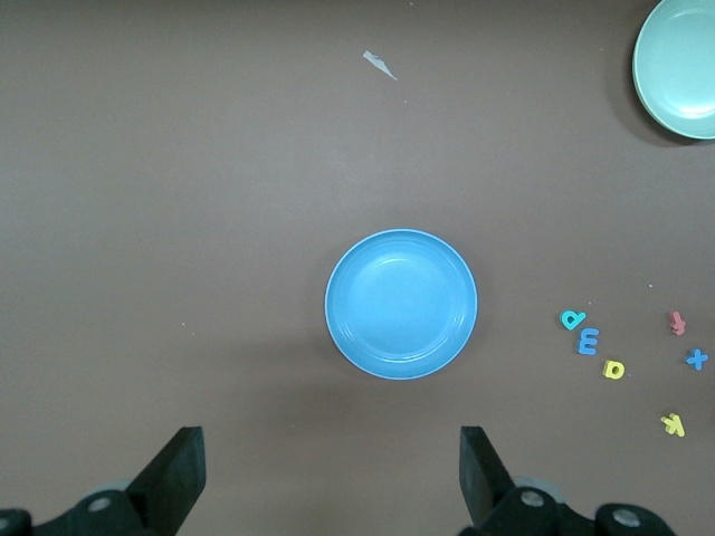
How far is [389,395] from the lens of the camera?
0.595m

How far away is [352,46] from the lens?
55.5 centimetres

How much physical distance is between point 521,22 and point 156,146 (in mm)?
500

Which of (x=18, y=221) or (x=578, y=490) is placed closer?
(x=18, y=221)

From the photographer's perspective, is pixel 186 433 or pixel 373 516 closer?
pixel 186 433

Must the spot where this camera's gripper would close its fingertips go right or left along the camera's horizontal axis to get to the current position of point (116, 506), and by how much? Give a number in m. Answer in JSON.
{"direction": "left", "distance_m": 0.048}

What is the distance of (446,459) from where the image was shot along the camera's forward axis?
60.5 centimetres

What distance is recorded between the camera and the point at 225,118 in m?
0.557

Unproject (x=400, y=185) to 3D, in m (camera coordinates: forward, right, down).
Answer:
(0.572, 0.052, -0.115)

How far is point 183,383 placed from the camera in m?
0.585

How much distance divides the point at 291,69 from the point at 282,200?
168 mm

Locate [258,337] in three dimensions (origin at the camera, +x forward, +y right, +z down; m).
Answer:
(0.583, -0.138, 0.087)

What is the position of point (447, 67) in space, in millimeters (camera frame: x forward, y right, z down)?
(560, 112, -267)

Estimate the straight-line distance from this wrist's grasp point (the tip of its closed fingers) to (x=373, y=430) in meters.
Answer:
0.462

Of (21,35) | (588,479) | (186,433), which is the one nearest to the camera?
(186,433)

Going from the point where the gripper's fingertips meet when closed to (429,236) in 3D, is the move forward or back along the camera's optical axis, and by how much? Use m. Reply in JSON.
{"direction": "forward", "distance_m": 0.386}

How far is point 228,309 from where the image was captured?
579 millimetres

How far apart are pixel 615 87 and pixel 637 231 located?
0.194m

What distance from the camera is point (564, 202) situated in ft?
1.901

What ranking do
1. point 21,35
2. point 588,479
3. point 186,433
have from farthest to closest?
point 588,479 > point 21,35 > point 186,433

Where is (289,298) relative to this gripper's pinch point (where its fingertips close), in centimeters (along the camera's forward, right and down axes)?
(41.6, -8.5, -2.8)

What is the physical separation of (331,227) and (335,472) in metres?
0.341

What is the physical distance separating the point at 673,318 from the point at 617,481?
246mm

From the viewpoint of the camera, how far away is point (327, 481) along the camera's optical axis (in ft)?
1.976

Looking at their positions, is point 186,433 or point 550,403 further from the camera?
point 550,403

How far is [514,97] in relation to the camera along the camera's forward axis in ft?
1.857

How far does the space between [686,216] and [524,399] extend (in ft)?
1.096
